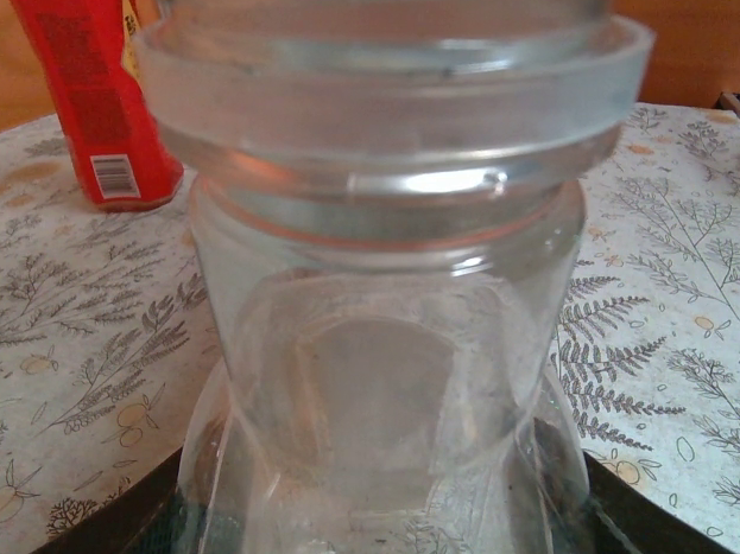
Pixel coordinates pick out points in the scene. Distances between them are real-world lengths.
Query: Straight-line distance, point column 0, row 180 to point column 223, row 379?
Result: about 12.4 in
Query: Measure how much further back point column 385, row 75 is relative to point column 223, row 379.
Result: about 2.9 in
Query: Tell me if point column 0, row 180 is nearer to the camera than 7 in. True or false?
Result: false
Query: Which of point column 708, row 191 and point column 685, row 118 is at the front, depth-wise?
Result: point column 708, row 191
